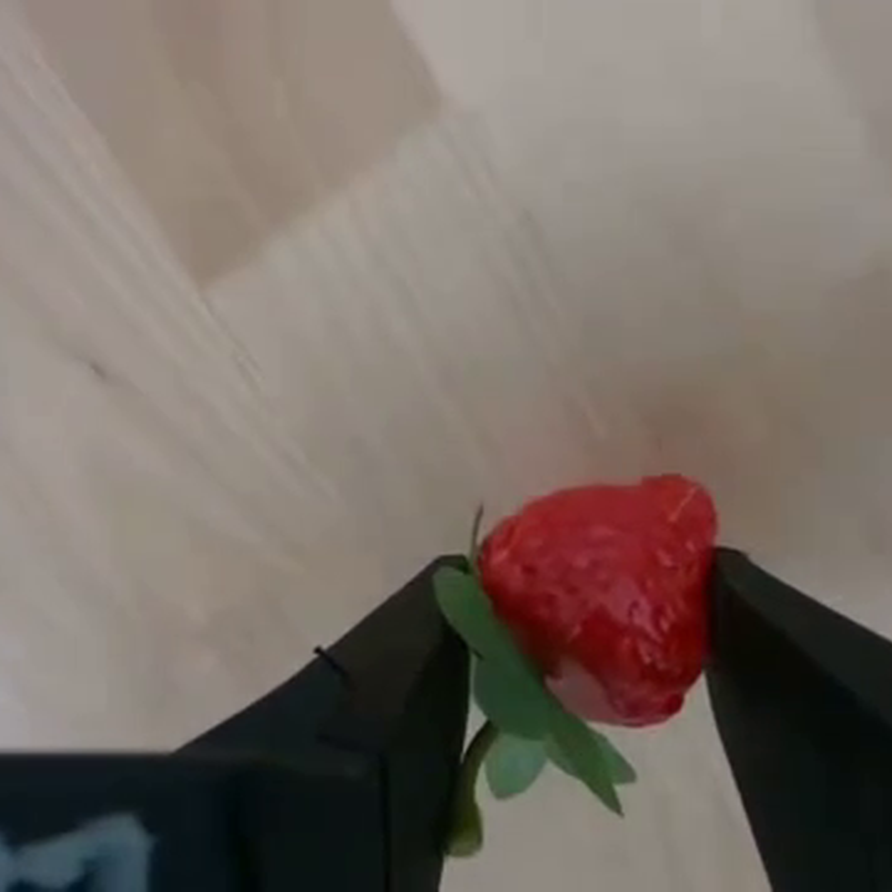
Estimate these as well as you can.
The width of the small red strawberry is 2.6 centimetres.
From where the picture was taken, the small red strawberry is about 9.5 centimetres away.
